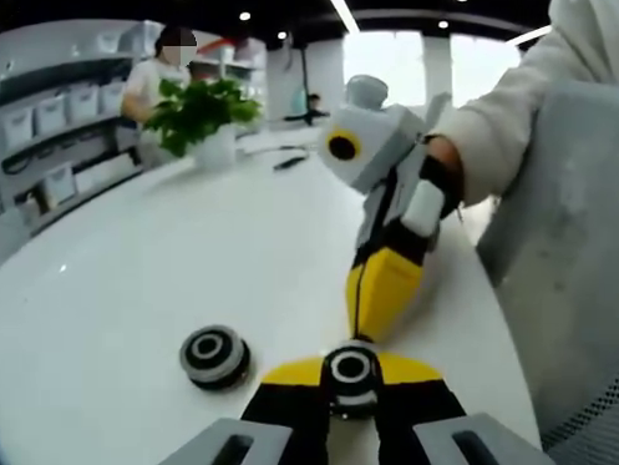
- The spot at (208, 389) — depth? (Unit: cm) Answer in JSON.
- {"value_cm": 12.6}
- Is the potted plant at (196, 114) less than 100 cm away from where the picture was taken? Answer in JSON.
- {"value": true}
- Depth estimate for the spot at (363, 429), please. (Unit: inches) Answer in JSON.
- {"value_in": 3.9}
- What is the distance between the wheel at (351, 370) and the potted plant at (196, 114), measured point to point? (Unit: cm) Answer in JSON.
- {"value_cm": 73.2}
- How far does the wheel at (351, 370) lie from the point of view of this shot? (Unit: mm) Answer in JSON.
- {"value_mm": 115}
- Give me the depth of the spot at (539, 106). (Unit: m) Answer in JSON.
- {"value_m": 0.165}
